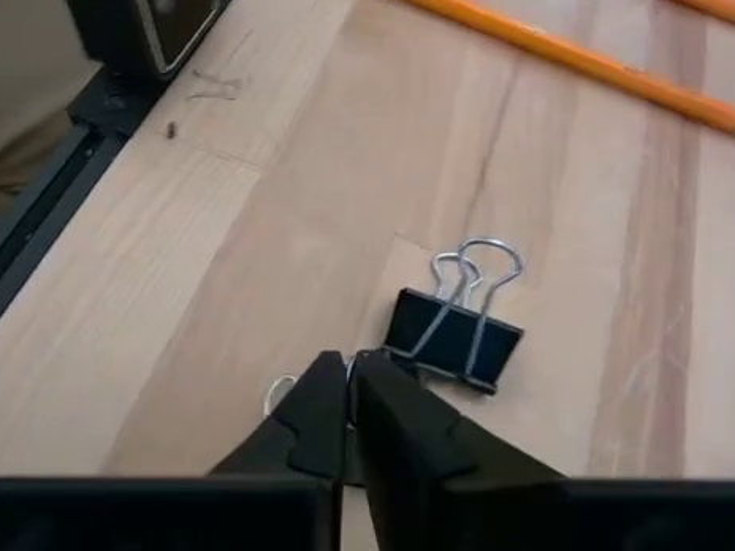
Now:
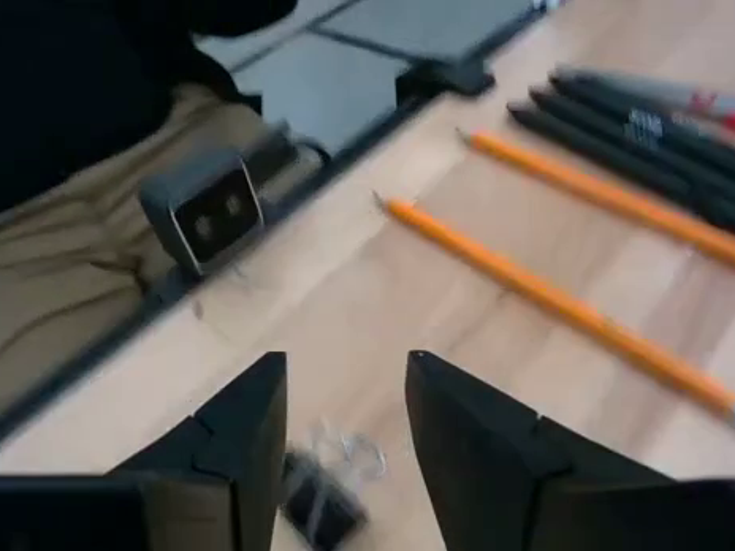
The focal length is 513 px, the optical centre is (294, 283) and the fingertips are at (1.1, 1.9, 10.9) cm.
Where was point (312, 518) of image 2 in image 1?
[472, 353]
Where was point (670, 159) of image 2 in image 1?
out of view
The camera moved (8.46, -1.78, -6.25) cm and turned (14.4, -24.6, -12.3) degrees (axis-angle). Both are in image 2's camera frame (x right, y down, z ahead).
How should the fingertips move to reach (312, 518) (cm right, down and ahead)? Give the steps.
Same point in image 1: (472, 353)
Lens distortion: small
With the camera's turn undone = (472, 353) rotated by (-14.4, 24.6, 12.3) degrees = (773, 624)
Parallax in x = 773 - 312 = 461 px
Pixels from centre = 773 - 294 = 479 px
Depth = (focal length × move right - pixels from centre × move ahead) / parallax = (513 × 8.46 - 479 × (-6.25)) / 461 = (4339.98 - (-2993.75)) / 461 = 7333.73 / 461 = 15.9 cm
Right of the camera = (x - centre x) × depth / focal length = (312 - 294) × 15.9 / 513 = 0.6 cm
Down from the camera = (y - centre y) × depth / focal length = (518 - 283) × 15.9 / 513 = 7.3 cm
Offset = (right, down, depth) - fingertips = (0.6, 7.3, 15.9) - (1.1, 1.9, 10.9) = (-0.5, 5.4, 5.0) cm
Would the fingertips close on that exact spot? no
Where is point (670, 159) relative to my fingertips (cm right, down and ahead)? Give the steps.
Same point in image 1: out of view, so can't triangulate
Depth by eye ≈ 23.1 cm
Right of the camera ≈ 17.2 cm
Down from the camera ≈ -5.7 cm
Offset = (right, down, depth) - fingertips = (17.2, -5.7, 23.1) - (1.1, 1.9, 10.9) = (16.1, -7.6, 12.2) cm
Would the fingertips close on that exact spot? no
